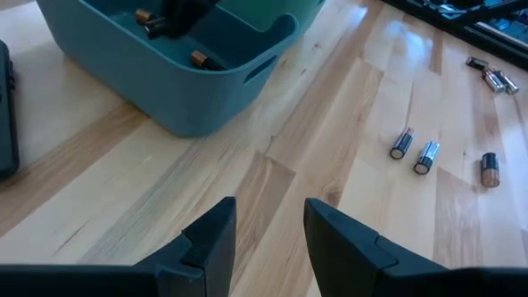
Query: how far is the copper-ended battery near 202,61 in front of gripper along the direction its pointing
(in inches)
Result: It's 8.6 inches.
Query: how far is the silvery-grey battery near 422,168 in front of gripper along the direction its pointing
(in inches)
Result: It's 6.8 inches.
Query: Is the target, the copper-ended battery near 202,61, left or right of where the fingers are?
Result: Left!
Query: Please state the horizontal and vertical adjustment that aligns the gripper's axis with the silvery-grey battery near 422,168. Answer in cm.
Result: Move 16.7 centimeters to the right and 4.7 centimeters down.
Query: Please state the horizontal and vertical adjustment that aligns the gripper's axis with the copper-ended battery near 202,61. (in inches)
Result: To line the gripper up with the copper-ended battery near 202,61 in its own frame, it should move 2.2 inches to the left and 2.1 inches up.
